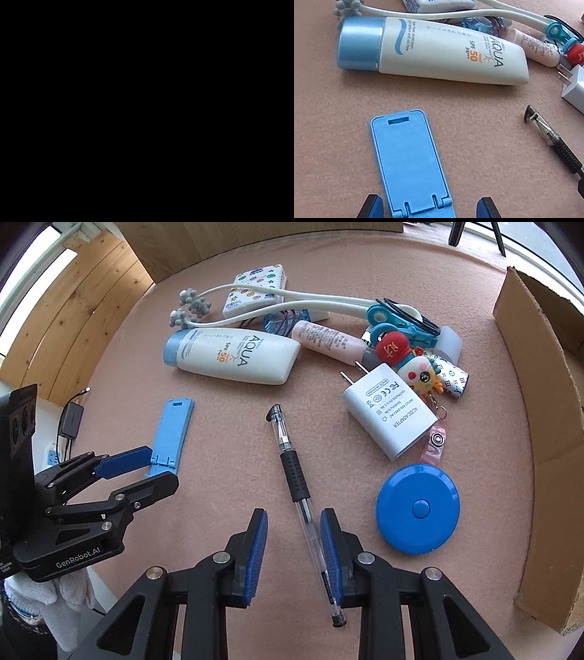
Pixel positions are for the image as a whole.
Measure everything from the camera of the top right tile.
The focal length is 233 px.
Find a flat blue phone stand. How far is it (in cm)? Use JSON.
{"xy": [410, 169], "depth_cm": 13.4}
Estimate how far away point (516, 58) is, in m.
0.165
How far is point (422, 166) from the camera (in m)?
0.136
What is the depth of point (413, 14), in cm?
15.6
